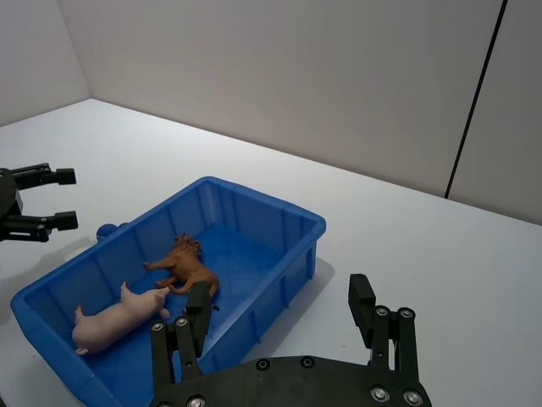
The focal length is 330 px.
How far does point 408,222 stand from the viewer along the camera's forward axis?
1.444 feet

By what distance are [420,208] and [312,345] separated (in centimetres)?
26.1

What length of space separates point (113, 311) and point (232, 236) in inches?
6.57

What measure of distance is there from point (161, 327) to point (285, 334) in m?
0.195

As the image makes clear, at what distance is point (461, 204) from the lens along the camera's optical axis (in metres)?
0.462

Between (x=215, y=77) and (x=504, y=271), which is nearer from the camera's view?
(x=504, y=271)

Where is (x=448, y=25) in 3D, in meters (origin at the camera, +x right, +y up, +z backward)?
(0.207, 0.206, -0.381)

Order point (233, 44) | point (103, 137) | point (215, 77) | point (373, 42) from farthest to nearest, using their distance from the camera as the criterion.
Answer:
point (103, 137) → point (215, 77) → point (233, 44) → point (373, 42)

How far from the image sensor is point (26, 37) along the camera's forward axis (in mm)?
776

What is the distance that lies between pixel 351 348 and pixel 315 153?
361 millimetres

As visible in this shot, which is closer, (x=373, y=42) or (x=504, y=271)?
(x=504, y=271)

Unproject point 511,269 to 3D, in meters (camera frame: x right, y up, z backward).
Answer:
(0.267, -0.072, -0.364)

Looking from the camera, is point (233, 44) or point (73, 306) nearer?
point (73, 306)

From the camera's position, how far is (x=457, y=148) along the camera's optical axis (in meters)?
0.441

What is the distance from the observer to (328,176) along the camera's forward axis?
542 mm

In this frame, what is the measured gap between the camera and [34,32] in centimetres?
78.2

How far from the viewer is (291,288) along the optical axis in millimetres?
336

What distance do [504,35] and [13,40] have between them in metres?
0.954

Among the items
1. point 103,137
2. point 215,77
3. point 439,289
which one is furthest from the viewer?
point 103,137

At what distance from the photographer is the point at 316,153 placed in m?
0.586

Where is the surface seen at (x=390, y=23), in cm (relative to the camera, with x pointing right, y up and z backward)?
(15.3, 22.8, -41.7)

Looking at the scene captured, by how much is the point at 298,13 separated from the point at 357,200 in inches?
11.27

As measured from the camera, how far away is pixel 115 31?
73.7cm
